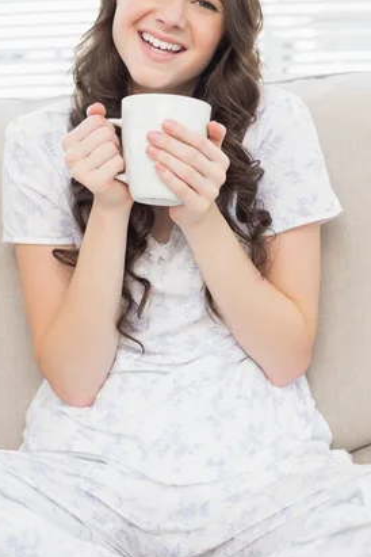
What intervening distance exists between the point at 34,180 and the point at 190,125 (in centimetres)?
39

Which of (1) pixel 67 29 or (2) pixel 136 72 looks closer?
(2) pixel 136 72

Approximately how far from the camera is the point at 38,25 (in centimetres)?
216

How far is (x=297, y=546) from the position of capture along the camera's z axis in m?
1.05

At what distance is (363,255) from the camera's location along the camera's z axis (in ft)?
4.76

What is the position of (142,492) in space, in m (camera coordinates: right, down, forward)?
(-0.05, 0.27, 1.27)

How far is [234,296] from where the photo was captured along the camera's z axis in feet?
4.31

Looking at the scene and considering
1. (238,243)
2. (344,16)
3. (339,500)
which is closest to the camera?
(339,500)

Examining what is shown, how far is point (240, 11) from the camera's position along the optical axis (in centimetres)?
141

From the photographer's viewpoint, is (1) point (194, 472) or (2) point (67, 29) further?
(2) point (67, 29)

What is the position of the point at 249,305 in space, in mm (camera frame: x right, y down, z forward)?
(84, 35, 1321)

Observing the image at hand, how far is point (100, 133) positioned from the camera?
3.84 feet

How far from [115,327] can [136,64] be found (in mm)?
364

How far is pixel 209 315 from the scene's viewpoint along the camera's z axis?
1383 millimetres

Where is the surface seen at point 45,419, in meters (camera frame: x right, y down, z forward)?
(-0.19, 0.19, 1.37)

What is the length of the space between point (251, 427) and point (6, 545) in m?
0.38

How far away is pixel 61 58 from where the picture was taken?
217cm

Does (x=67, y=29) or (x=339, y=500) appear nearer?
(x=339, y=500)

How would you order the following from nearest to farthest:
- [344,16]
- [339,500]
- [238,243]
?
[339,500] → [238,243] → [344,16]

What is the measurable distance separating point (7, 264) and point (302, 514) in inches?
22.1

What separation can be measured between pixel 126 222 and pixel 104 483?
329 millimetres

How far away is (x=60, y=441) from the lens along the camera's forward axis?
4.39ft

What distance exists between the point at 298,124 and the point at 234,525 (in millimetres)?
554
